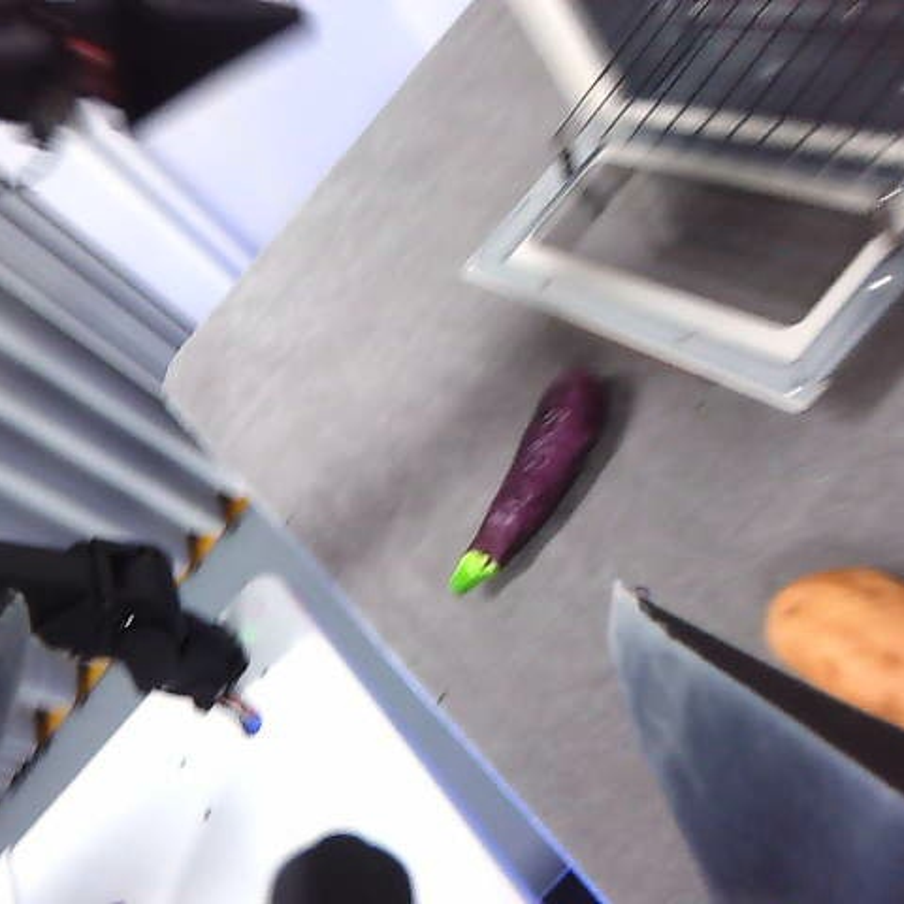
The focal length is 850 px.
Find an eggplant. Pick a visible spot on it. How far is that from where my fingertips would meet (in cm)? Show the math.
Where the fingertips would meet: at (330, 613), depth: about 13.4 cm
Eggplant: at (541, 473), depth: about 53.9 cm
Forward = object depth - fingertip depth = 53.9 - 13.4 = 40.5 cm
Right of the fingertips: about 13.3 cm
Down from the fingertips: about -1.1 cm
Straight-line distance = sqrt(forward^2 + right^2 + down^2) = sqrt(40.5^2 + 13.3^2 + (-1.1)^2) = 42.6 cm
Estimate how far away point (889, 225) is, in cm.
46.6
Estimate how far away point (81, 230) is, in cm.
145.3
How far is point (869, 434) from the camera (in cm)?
46.1
